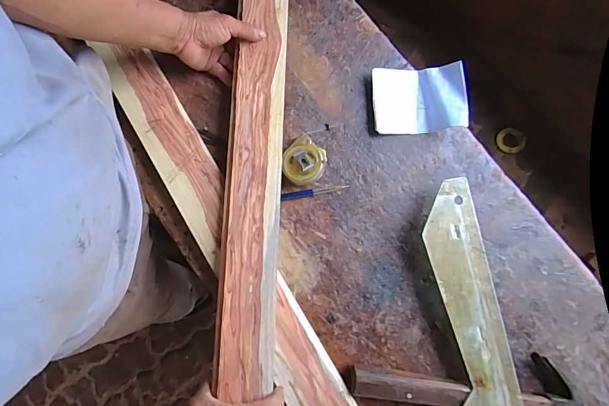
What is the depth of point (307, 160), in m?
0.57
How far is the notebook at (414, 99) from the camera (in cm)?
60.5
